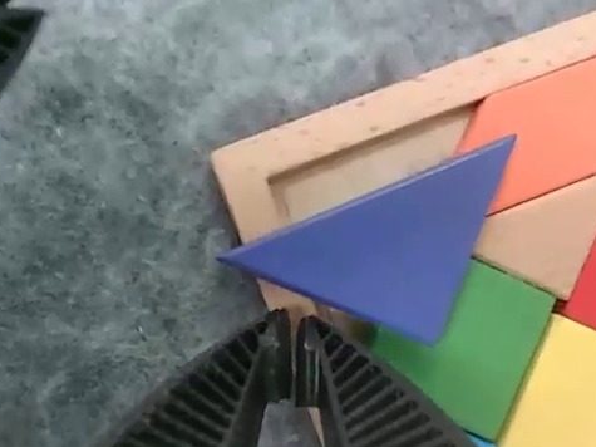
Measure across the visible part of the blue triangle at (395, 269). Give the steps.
Physical size ≈ 3.4 cm
Edge pixels: (365, 195), (425, 342)
Size in pixels = √((425 − 365)² + (342 − 195)²) = 159 px
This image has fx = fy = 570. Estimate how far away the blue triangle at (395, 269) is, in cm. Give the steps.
Depth = focal length × physical size ÷ size in pixels = 570 × 3.4 ÷ 159 = 12.2 cm
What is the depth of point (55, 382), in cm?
12.9
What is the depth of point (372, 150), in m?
0.133
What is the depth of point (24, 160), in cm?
12.7
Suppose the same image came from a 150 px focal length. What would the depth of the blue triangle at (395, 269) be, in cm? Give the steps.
Depth = focal length × physical size ÷ size in pixels = 150 × 3.4 ÷ 159 = 3.2 cm
